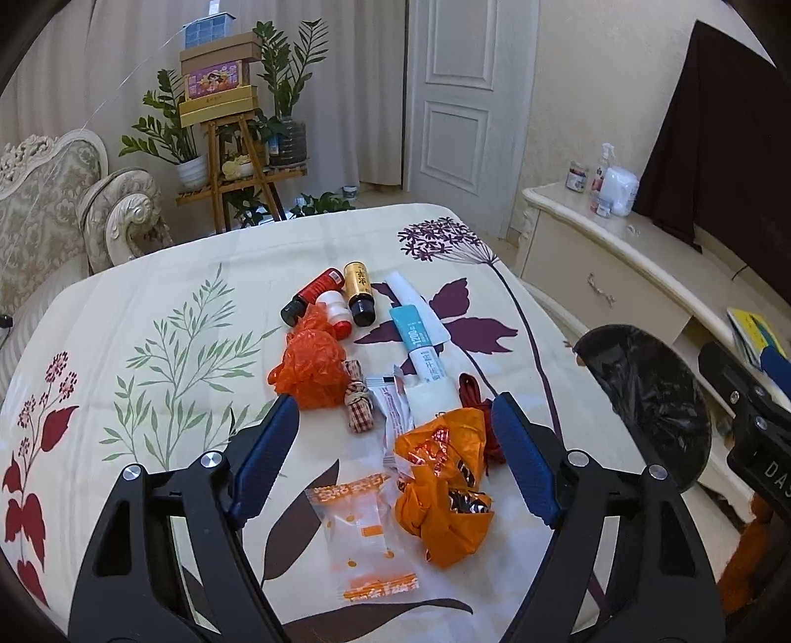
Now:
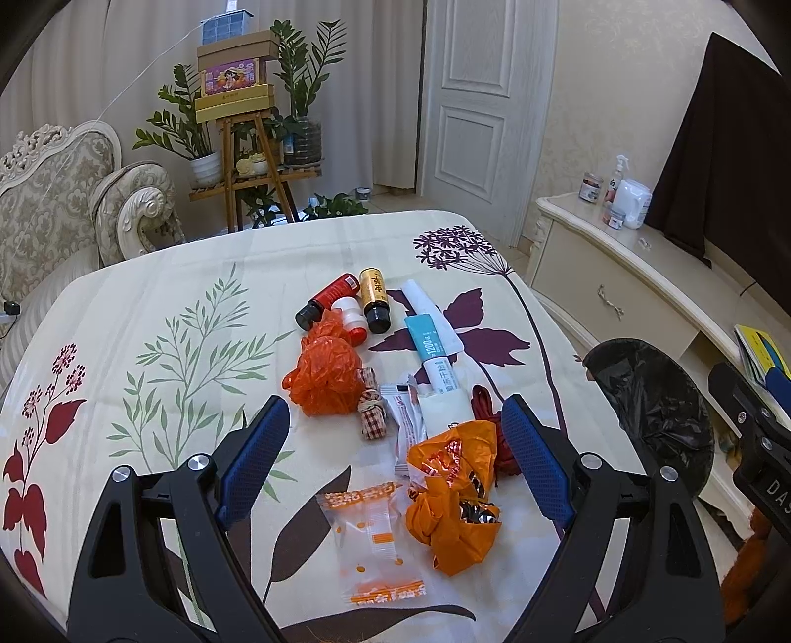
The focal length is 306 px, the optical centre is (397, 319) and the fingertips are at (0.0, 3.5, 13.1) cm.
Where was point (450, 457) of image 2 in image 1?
[437, 446]
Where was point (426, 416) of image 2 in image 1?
[413, 406]
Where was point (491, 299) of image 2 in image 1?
[477, 289]
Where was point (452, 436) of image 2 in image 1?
[439, 424]
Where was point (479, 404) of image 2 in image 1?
[467, 393]
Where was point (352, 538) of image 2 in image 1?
[341, 532]
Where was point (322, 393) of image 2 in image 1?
[307, 387]
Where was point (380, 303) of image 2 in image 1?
[365, 296]
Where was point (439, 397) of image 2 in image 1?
[425, 386]
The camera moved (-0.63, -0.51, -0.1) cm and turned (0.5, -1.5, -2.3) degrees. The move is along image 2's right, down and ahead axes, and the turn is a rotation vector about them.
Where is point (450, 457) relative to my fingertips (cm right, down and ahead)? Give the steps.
Same point in image 1: (437, 446)
Lens distortion: too large to triangulate
Estimated depth: about 15.0 cm
Right of the camera: about 2.9 cm
Down from the camera: about 7.4 cm
Offset = (right, down, depth) - fingertips = (2.9, 7.4, 15.0) - (0.0, 3.5, 13.1) = (2.9, 3.9, 1.9) cm
Between the fingers? no
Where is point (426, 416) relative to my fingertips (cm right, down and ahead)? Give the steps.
Same point in image 1: (413, 406)
Lens distortion: small
Without the rotation = (413, 406) rotated by (-0.5, 1.5, 2.3) degrees = (418, 410)
Disparity in x = 418 - 426 = -8 px, too small to triangulate
Estimated depth: about 19.3 cm
Right of the camera: about 1.9 cm
Down from the camera: about 6.4 cm
Offset = (right, down, depth) - fingertips = (1.9, 6.4, 19.3) - (0.0, 3.5, 13.1) = (1.9, 2.9, 6.2) cm
Between the fingers? no
